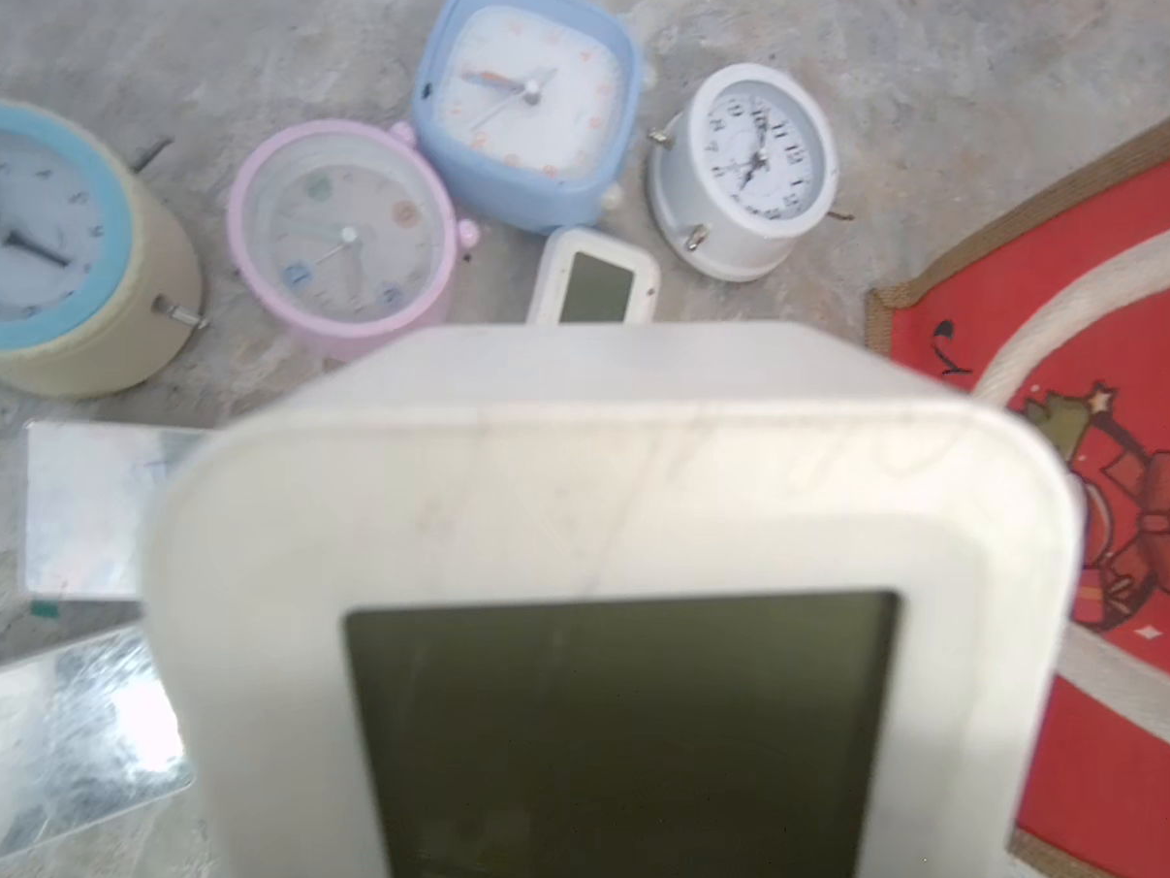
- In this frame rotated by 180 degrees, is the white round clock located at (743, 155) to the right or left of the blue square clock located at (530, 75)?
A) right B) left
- B)
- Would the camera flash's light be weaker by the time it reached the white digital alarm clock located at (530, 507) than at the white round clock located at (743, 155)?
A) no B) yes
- A)
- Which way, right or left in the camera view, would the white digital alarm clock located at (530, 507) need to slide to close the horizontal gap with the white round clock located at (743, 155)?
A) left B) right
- B)
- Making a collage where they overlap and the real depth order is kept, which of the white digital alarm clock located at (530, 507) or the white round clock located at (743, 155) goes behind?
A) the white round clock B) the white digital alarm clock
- A)
